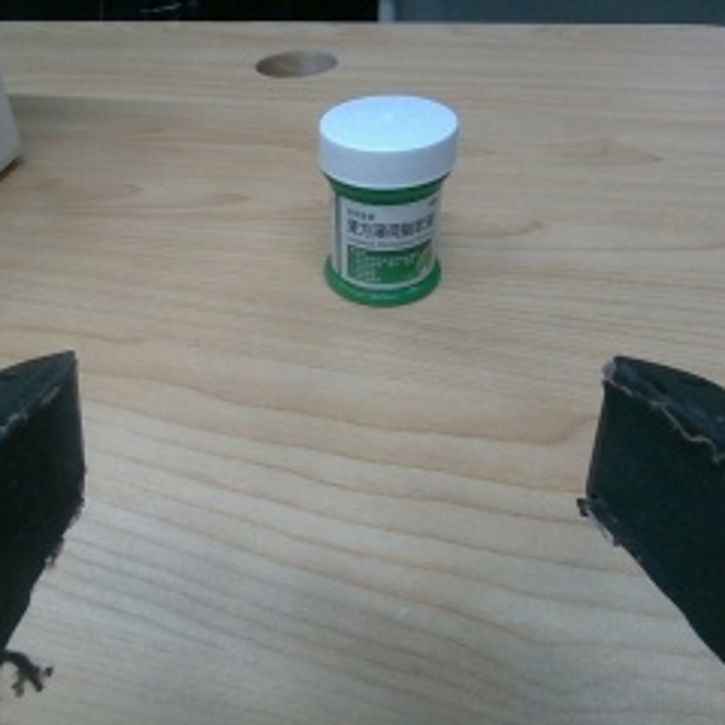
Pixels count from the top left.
Prompt: How wide does the white cap measure? Report lengths in mm. Format: JSON
Response: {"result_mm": 37}

Prompt: Give me the depth of the white cap. Report lengths in mm. Format: JSON
Response: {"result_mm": 186}

